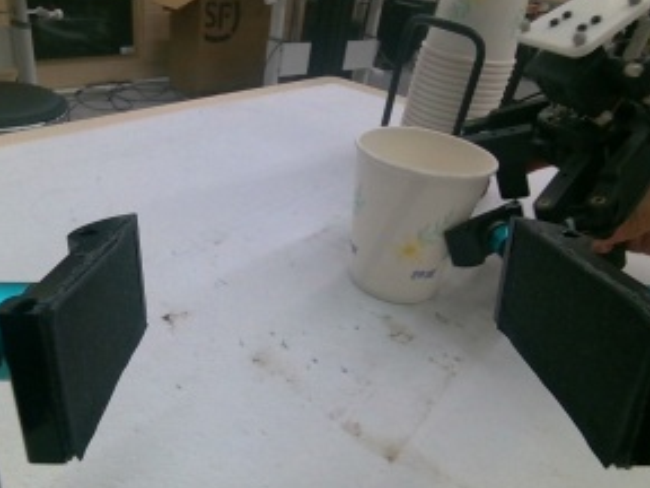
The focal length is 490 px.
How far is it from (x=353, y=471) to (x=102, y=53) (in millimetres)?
2905

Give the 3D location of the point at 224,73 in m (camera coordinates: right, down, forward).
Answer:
(-0.560, -0.946, 2.666)

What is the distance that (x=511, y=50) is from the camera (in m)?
0.376

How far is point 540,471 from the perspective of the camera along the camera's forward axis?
0.203m

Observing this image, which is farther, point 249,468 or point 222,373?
point 222,373

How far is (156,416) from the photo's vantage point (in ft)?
0.617

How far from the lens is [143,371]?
20.6 centimetres

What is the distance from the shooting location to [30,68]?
170.4 centimetres

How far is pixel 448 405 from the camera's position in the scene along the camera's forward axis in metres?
0.224

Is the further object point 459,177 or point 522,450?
point 459,177

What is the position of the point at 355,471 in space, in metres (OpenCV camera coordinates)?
(0.011, 0.085, 0.186)

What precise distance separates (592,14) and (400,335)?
18.6 centimetres

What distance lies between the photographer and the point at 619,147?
25.2cm

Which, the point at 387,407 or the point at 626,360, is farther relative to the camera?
the point at 387,407

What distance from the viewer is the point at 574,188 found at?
0.250 m

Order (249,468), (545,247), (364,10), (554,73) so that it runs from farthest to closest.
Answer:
(364,10), (554,73), (249,468), (545,247)

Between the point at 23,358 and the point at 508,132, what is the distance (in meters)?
0.294

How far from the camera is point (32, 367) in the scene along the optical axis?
0.066 m

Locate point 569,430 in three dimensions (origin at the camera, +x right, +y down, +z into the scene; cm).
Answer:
(10.6, 8.1, 22.5)

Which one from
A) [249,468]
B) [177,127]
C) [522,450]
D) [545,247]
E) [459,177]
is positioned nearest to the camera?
[545,247]

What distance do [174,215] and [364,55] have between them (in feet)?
5.953

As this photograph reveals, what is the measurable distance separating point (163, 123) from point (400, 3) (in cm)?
329.5

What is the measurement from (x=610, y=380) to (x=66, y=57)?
9.499 ft
